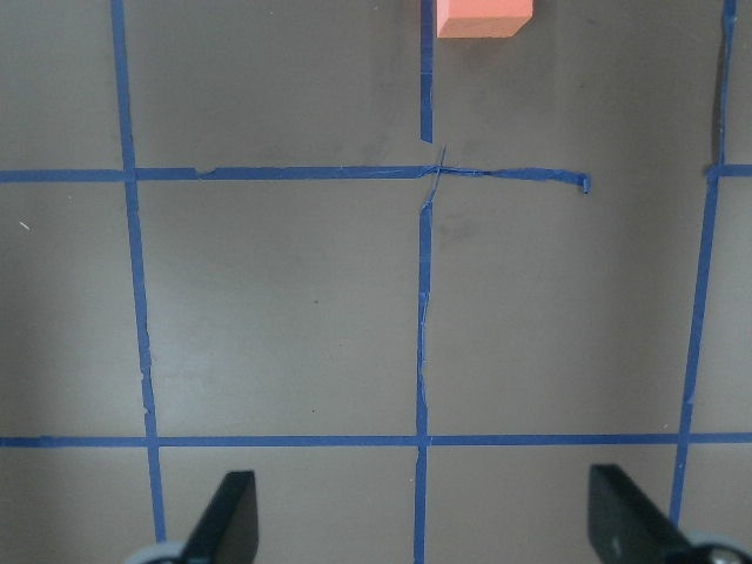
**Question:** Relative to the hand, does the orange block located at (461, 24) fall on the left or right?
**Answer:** right

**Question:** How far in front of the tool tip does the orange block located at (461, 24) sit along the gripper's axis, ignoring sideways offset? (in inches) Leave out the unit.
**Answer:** 9.9

